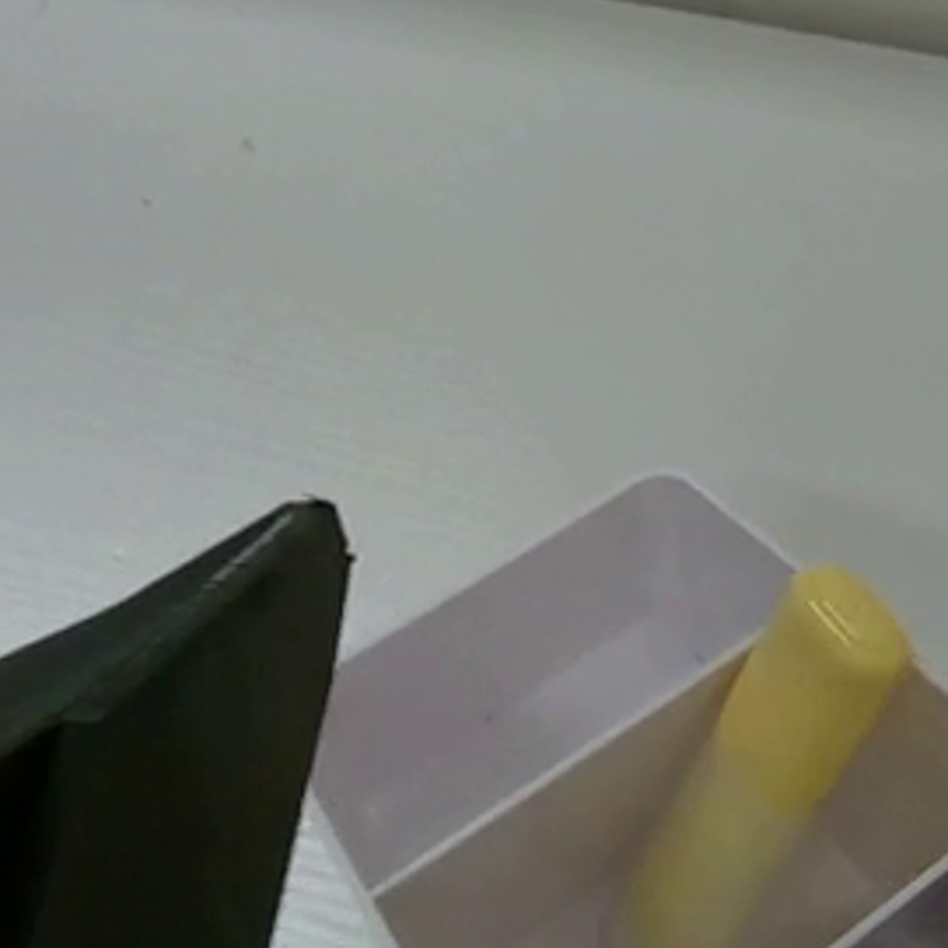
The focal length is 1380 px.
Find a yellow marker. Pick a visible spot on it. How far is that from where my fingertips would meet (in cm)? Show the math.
Where the fingertips would meet: at (653, 537), depth ~ 14.9 cm
Yellow marker: at (816, 680), depth ~ 22.4 cm
Ahead = object depth - fingertip depth = 22.4 - 14.9 = 7.5 cm
Right of the fingertips ~ 2.7 cm
Down from the fingertips ~ 3.4 cm
Total distance = sqrt(ahead**2 + right**2 + down**2) = sqrt(7.5**2 + 2.7**2 + 3.4**2) = 8.7 cm
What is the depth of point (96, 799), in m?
0.089
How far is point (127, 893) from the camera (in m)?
0.094
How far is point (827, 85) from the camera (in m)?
0.440
